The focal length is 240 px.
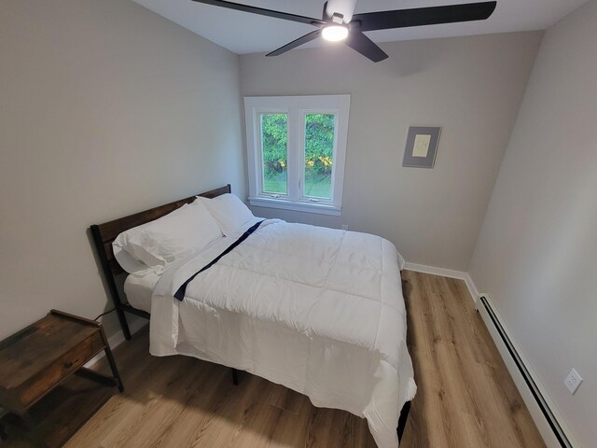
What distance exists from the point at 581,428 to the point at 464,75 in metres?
2.67

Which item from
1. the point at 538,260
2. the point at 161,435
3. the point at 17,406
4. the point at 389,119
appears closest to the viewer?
the point at 17,406

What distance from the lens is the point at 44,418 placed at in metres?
1.35

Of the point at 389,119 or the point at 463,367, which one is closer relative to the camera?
the point at 463,367

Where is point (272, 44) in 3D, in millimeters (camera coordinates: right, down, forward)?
(-270, -1891, 2477)

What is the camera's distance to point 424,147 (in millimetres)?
2516

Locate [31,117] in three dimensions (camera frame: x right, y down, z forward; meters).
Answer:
(-1.42, -0.57, 1.25)

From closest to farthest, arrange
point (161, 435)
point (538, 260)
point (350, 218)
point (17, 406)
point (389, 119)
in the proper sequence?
point (17, 406) → point (161, 435) → point (538, 260) → point (389, 119) → point (350, 218)

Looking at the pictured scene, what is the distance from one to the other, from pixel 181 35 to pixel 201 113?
622 mm

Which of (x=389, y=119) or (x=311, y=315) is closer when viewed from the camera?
(x=311, y=315)

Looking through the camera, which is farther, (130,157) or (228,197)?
(228,197)

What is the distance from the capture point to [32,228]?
1307mm

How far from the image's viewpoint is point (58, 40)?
1312 millimetres

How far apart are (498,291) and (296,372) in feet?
6.47

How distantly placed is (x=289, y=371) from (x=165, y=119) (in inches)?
85.4

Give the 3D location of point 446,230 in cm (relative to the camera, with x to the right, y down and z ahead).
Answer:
(172, 7, 273)

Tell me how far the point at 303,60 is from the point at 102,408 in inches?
135

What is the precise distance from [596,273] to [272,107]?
3.06m

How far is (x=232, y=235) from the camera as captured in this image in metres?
2.26

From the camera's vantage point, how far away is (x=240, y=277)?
1.59 m

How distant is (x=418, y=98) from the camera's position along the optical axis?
2.41 m

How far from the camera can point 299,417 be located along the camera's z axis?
1.42m

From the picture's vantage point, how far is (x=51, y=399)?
4.73ft
